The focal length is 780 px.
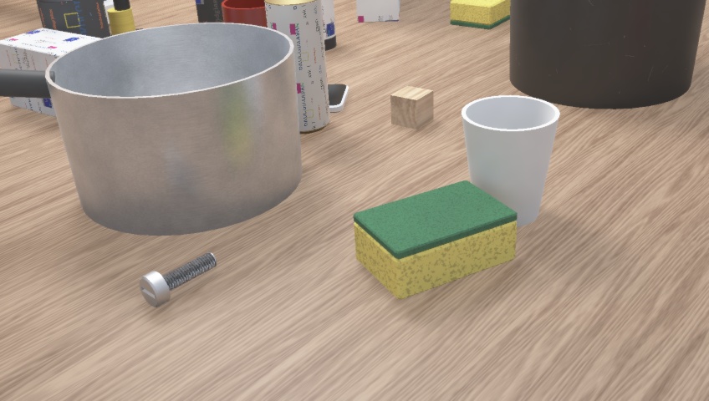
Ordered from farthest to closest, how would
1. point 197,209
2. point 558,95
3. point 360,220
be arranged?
point 558,95 → point 197,209 → point 360,220

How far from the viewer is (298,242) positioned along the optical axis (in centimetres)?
58.8

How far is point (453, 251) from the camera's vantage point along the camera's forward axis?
20.38 inches

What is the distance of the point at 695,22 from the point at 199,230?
52.7 centimetres

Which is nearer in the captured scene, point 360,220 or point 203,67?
point 360,220

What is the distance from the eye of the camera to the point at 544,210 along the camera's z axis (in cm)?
61.1

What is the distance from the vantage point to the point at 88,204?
0.631 m

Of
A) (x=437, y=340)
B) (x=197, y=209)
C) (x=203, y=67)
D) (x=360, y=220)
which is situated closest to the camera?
(x=437, y=340)

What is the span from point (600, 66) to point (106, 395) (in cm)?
55.8

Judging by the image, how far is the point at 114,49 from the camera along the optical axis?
2.320ft

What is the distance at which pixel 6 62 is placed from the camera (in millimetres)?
866

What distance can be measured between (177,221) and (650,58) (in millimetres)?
481

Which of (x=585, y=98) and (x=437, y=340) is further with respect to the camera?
(x=585, y=98)

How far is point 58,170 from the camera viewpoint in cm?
73.0

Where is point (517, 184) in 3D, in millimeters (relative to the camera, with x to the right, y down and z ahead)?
(119, -12, 568)

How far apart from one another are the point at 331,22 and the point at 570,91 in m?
0.353

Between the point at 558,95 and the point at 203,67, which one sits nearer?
the point at 203,67

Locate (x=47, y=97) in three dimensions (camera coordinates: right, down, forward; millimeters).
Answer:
(-246, -83, 623)

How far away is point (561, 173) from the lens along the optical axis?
66.6cm

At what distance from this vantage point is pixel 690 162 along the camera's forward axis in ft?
2.202

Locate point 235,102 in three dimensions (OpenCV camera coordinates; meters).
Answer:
(-0.088, -0.073, 0.576)

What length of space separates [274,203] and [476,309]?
0.693 ft

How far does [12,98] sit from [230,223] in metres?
0.424
